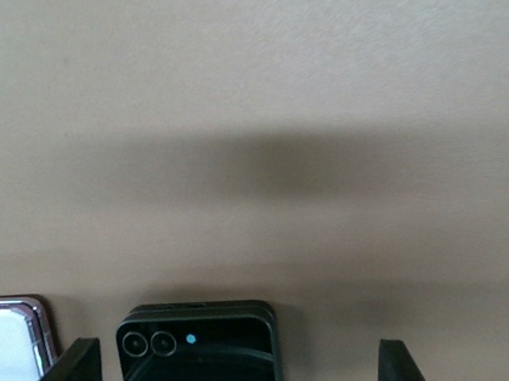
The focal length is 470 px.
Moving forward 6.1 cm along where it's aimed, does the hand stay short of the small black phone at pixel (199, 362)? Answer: nope
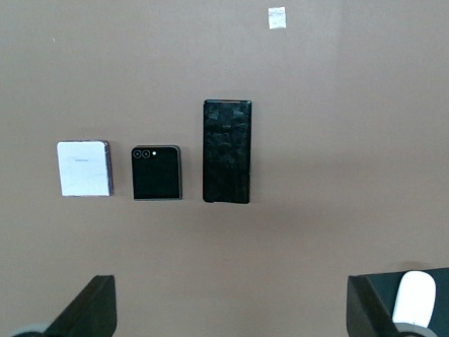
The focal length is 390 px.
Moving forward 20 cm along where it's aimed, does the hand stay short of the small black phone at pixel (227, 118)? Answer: yep
